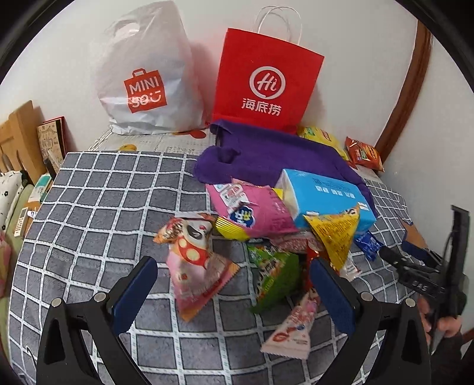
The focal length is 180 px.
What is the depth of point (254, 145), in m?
0.404
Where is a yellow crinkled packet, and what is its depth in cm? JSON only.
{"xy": [334, 229], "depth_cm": 17.5}
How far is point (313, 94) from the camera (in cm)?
45.0
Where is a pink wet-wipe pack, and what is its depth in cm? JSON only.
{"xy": [255, 209], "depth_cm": 18.6}
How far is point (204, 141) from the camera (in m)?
0.391
